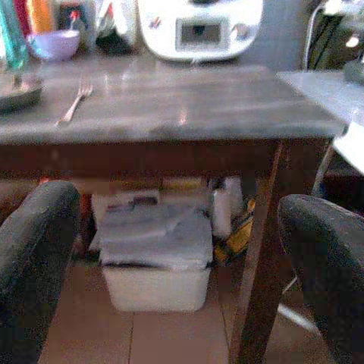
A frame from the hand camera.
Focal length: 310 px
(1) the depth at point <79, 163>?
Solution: 40.9 centimeters.
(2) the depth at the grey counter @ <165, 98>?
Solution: 48.3 centimeters.
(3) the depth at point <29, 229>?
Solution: 6.8 centimeters.
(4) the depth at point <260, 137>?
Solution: 39.1 centimeters.
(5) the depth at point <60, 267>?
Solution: 8.1 centimeters.
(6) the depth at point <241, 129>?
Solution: 38.3 centimeters.
